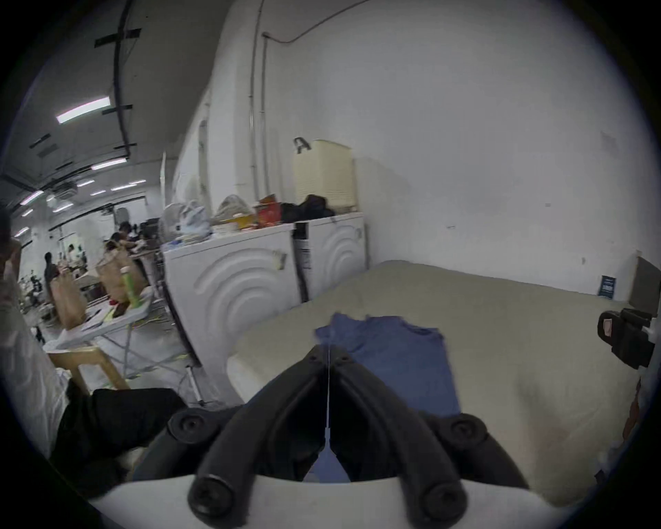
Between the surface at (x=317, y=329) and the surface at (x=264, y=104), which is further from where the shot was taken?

the surface at (x=264, y=104)

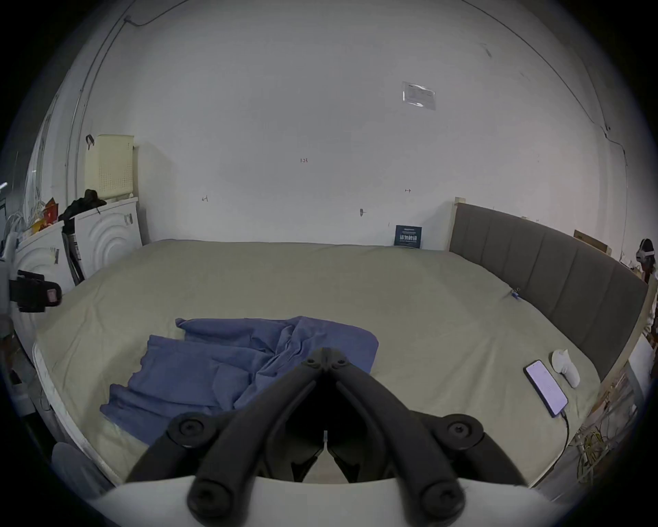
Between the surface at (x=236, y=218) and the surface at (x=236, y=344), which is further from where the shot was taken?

the surface at (x=236, y=218)

